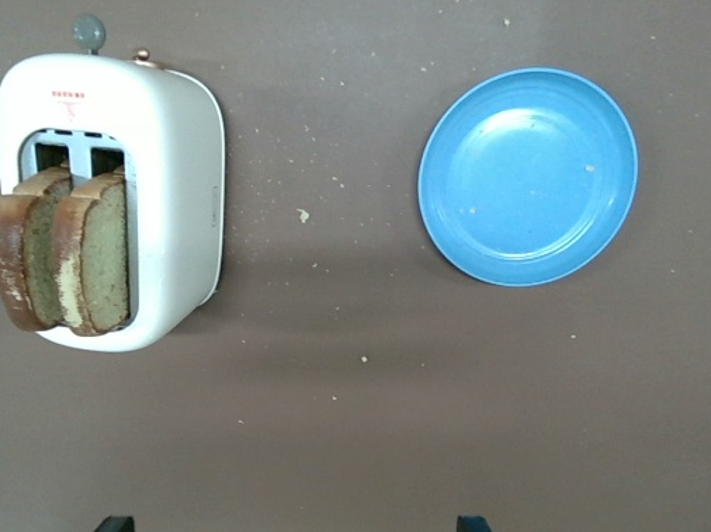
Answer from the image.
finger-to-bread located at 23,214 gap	28.9 cm
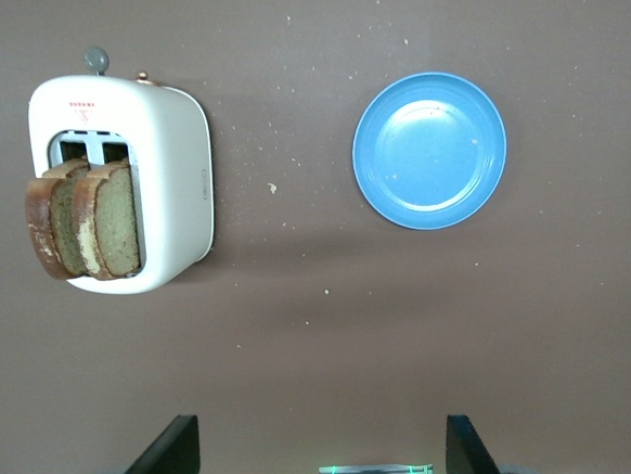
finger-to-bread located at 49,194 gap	34.1 cm
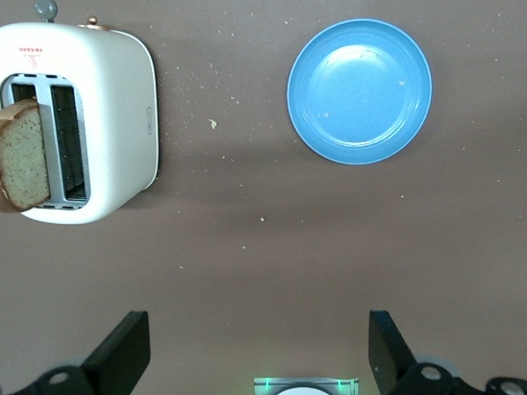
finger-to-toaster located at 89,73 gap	33.8 cm
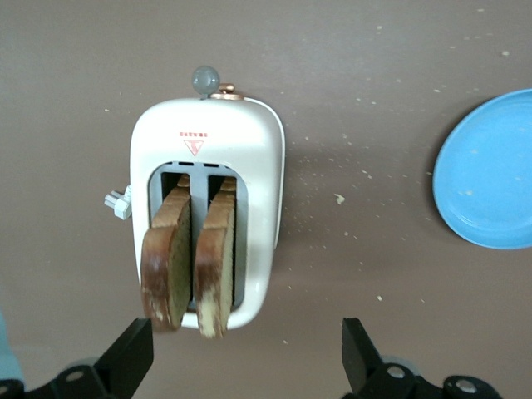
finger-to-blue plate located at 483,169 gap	38.5 cm
